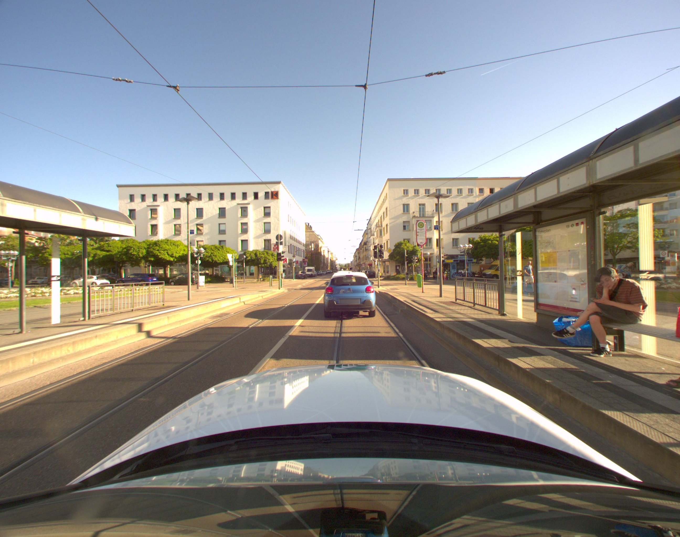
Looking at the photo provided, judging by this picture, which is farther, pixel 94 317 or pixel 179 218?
pixel 179 218

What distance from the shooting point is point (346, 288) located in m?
7.90

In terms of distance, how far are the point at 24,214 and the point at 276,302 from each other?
27.7 feet

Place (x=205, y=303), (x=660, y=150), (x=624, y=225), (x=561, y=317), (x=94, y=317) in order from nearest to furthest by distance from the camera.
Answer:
(x=660, y=150)
(x=561, y=317)
(x=94, y=317)
(x=205, y=303)
(x=624, y=225)

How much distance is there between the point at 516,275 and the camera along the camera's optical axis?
6.21 meters

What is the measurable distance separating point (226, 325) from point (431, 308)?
594 centimetres

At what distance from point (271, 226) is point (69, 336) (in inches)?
1718

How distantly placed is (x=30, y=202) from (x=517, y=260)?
10.1 meters

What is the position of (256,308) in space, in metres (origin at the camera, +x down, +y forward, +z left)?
(1.66, 10.31, 3.57)

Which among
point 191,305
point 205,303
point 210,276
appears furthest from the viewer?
point 210,276

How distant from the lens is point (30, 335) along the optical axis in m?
5.21

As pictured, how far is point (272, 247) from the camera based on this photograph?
46.7 meters

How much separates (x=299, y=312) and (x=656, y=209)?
83816 mm

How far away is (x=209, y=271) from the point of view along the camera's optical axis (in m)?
47.0

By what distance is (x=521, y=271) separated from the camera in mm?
6243

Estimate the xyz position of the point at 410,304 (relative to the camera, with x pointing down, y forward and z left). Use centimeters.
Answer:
(123, 845, -218)

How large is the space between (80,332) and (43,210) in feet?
7.98

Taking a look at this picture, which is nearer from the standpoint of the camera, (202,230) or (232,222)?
(232,222)

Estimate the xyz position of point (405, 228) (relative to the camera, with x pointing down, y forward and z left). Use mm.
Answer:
(-7634, 51119, -12182)

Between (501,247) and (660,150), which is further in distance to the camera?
(501,247)

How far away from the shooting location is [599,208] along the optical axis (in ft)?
14.2

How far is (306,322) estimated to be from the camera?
24.4 ft

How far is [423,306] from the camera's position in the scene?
790cm
